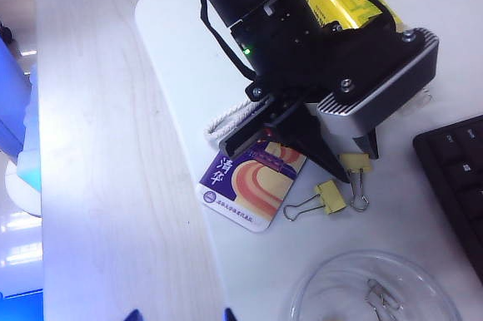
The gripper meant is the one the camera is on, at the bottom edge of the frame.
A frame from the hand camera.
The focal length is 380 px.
**If the hand keeps moving straight where it points, how far until the fingertips are level with the keyboard at pixel (448, 150)?**
21.9cm.

**Left or right: where is the keyboard at pixel (448, 150) relative to the jaws?**
Right.

